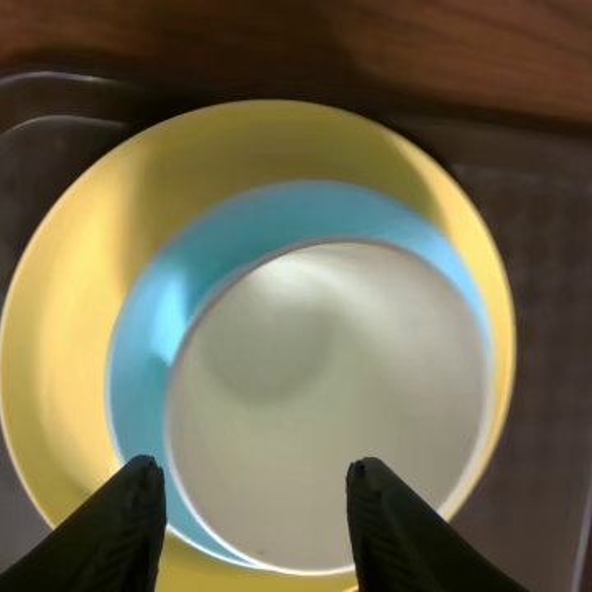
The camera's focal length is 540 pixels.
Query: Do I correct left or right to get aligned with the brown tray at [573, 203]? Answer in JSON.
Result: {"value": "right"}
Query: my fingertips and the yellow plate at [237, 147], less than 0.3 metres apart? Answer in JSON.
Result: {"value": true}
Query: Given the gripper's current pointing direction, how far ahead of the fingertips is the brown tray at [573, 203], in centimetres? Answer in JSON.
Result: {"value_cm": 14.9}
